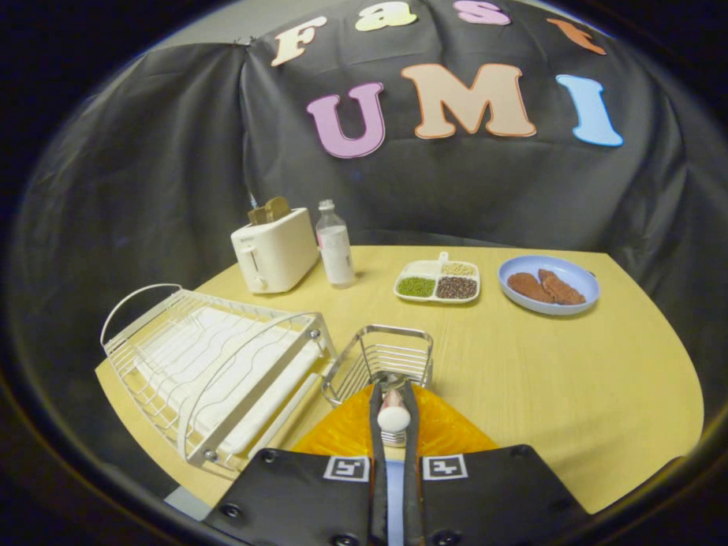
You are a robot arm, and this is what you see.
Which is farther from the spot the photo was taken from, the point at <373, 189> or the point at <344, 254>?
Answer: the point at <373, 189>
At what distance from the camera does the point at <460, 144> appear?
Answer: ~63.9 centimetres
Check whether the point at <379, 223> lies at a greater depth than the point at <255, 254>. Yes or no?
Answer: yes
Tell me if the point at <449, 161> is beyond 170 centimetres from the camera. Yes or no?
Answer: no
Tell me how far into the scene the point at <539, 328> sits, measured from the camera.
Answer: ~31.2 centimetres
